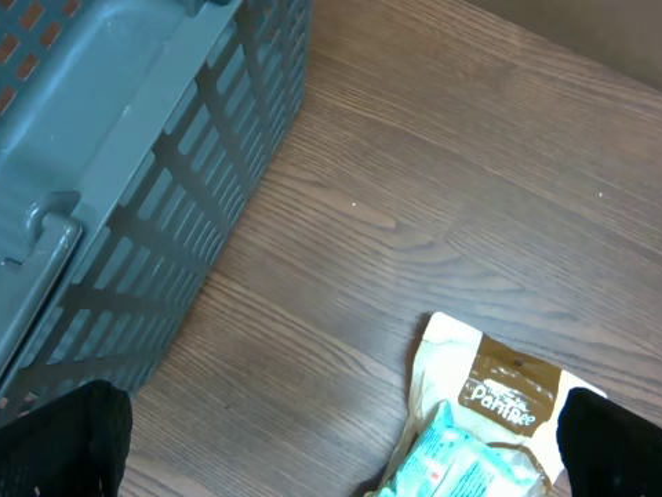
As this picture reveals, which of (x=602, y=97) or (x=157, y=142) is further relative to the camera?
(x=602, y=97)

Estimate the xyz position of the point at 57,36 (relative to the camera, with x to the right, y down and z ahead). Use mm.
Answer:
(-254, -196, 417)

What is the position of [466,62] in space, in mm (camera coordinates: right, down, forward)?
(140, -191, 457)

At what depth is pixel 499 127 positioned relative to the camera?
17.40 inches

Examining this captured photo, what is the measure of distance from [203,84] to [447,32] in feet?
1.179

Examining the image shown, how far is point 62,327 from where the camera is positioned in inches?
7.16

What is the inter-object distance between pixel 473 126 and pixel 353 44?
0.149 m

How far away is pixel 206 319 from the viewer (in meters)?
0.405

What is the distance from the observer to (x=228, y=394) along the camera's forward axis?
39.2cm

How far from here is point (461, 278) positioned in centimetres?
41.1

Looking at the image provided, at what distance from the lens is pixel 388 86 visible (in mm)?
452

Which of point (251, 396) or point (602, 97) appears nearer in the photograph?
point (251, 396)

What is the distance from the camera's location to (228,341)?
0.401 meters

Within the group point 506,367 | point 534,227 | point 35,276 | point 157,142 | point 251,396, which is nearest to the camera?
point 35,276

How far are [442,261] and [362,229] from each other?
0.080 meters

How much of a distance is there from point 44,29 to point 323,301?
1.141ft

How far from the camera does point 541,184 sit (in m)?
0.429

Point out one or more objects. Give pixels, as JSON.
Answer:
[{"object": "blue-grey slatted basket", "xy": [61, 180]}]
